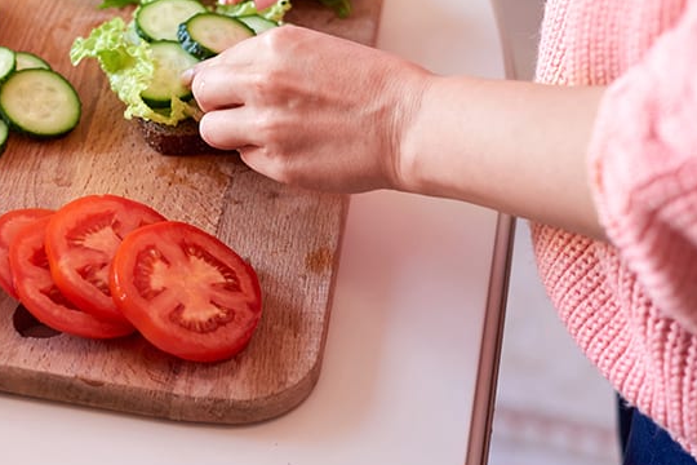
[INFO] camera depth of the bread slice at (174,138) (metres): 0.93
